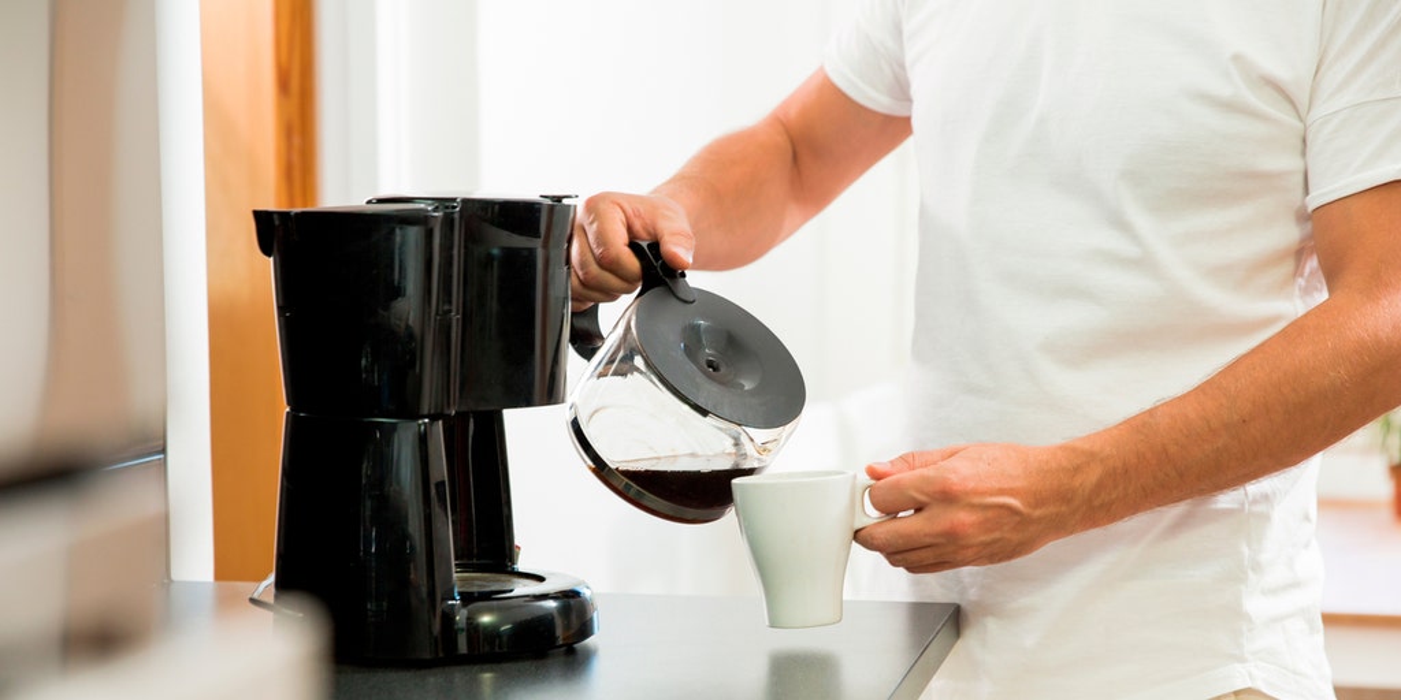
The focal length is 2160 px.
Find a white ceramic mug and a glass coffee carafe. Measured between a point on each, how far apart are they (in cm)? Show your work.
White ceramic mug: at (802, 539), depth ~ 140.6 cm
Glass coffee carafe: at (682, 397), depth ~ 138.4 cm
Offset in the image plane ~ 12.2 cm
Depth offset = 140.6 - 138.4 = 2.2 cm
Straight-line distance = sqrt(offset in the image plane**2 + depth offset**2) = sqrt(12.2**2 + 2.2**2) = 12.4 cm
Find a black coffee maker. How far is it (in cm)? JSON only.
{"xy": [417, 419], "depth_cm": 137.8}
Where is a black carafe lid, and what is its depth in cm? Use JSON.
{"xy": [713, 350], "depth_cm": 145.2}
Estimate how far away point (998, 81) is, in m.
1.74
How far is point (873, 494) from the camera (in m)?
1.46
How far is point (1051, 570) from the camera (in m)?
1.67
